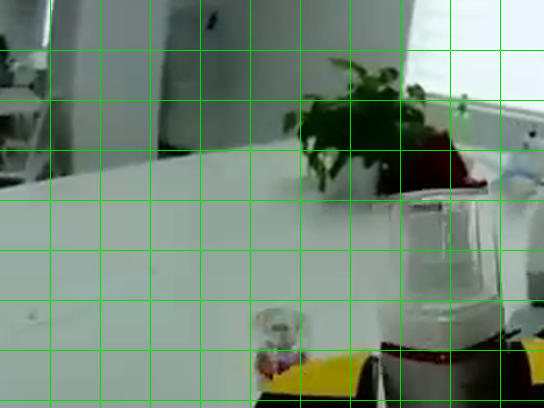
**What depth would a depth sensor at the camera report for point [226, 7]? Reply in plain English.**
Point [226, 7] lies at roughly 3.40 meters from the camera.

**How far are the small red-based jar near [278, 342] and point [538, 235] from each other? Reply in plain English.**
The distance of the small red-based jar near [278, 342] from point [538, 235] is about 0.22 meters.

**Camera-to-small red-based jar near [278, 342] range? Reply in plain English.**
The distance between the lens and the small red-based jar near [278, 342] is 0.34 meters.

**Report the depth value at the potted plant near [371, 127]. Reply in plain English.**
The potted plant near [371, 127] is at a depth of 1.02 meters.

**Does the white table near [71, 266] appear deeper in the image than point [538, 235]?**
Yes.

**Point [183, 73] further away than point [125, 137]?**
Yes.

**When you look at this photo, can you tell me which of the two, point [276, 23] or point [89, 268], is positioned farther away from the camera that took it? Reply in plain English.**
When point [276, 23] and point [89, 268] are compared by camera distance, the farther is point [276, 23].

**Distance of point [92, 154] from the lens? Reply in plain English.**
The estimated depth of point [92, 154] from the camera is 2.93 meters.

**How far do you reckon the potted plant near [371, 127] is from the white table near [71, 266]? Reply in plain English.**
The potted plant near [371, 127] and the white table near [71, 266] sit about 0.74 meters from each other.

